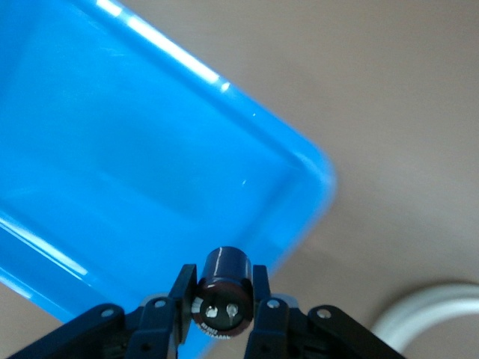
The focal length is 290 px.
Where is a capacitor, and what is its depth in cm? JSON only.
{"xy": [221, 293], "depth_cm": 14.1}
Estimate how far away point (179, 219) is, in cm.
27.0
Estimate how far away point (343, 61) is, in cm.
23.0
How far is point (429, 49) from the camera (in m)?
0.224
